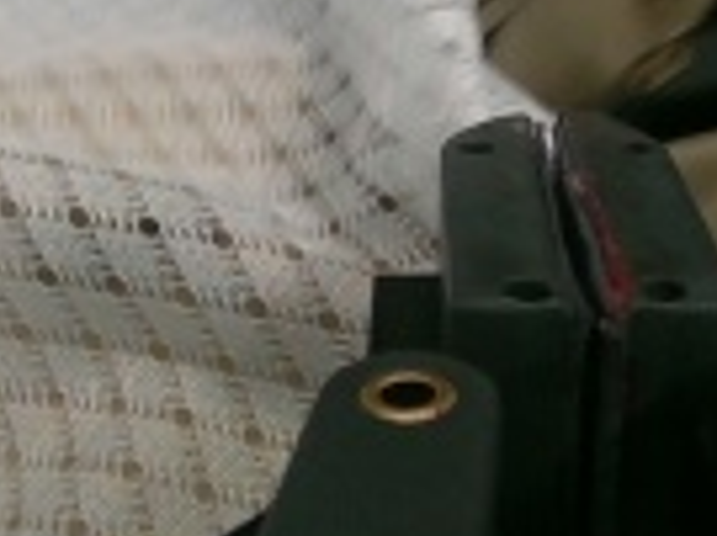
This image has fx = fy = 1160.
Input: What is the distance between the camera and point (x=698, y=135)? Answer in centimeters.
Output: 17.3 centimeters
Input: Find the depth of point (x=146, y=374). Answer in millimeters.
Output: 152 millimeters
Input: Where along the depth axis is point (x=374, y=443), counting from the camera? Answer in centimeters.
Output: 7.0 centimeters
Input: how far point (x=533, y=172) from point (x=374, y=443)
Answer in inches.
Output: 1.7 inches
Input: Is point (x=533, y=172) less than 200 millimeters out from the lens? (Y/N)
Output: Y
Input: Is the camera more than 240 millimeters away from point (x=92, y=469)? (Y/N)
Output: N
